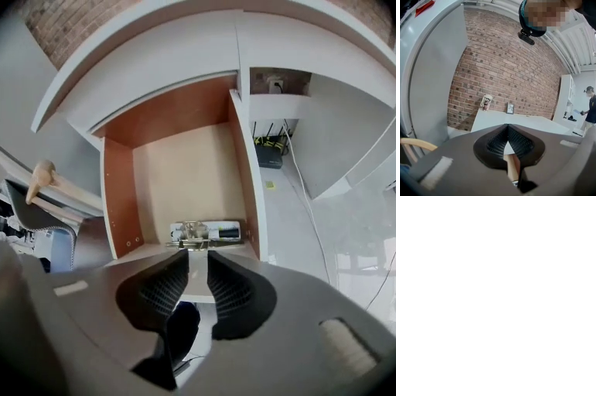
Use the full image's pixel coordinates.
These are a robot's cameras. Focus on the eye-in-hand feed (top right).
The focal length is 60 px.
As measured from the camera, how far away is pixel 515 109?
2.805 ft

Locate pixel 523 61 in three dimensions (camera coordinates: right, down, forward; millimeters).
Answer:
(384, -565, 771)

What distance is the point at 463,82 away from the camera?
660 mm

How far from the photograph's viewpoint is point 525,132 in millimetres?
70

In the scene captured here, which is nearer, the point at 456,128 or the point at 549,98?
the point at 456,128

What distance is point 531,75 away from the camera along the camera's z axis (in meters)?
0.836

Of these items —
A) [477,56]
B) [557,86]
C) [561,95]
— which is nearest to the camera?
[477,56]

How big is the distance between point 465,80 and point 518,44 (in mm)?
935

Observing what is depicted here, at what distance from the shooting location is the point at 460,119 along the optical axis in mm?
709

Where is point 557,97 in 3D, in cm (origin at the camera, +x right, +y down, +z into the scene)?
(154.8, -0.1, 111.0)

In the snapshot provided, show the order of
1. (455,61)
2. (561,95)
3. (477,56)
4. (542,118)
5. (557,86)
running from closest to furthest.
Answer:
(455,61) < (477,56) < (542,118) < (561,95) < (557,86)

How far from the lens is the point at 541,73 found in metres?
0.876

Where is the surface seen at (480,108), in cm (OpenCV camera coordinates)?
(-21.3, 12.4, 73.6)

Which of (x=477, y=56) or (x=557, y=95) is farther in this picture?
(x=557, y=95)

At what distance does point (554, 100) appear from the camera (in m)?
1.084

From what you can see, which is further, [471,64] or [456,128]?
[456,128]

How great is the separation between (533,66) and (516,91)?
1.769 feet

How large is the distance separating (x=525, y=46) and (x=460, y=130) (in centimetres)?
160.8

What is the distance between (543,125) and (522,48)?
1154 millimetres

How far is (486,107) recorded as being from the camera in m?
0.647

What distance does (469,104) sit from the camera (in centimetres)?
71.1

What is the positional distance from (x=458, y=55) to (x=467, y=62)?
14.8 cm

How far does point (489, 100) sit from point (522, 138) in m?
0.590
